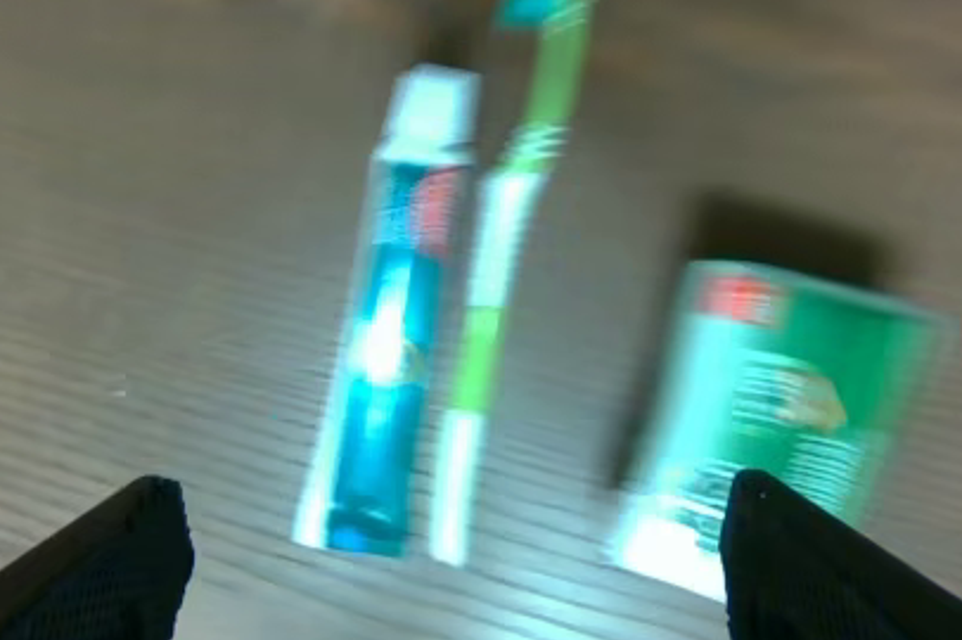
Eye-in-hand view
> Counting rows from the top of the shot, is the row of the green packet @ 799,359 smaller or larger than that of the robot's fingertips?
Smaller
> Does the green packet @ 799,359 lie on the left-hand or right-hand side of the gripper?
Right
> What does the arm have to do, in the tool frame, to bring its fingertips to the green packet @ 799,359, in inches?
Right 3.4 inches, down 1.3 inches and forward 3.2 inches
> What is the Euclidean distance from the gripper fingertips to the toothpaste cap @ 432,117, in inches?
Approximately 4.5 inches
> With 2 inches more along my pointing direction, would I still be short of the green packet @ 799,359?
Yep
